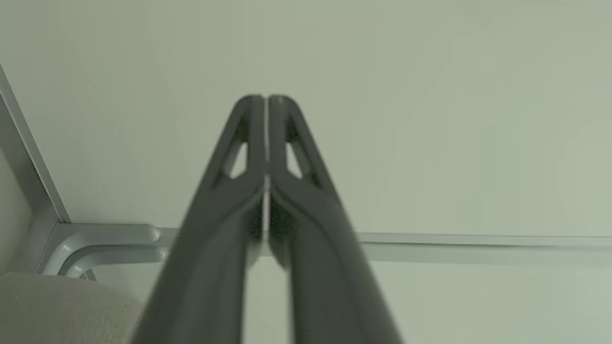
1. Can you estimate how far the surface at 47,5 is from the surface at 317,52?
0.338 meters
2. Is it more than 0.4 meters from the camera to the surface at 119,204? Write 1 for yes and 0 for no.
1
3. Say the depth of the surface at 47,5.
0.583 meters
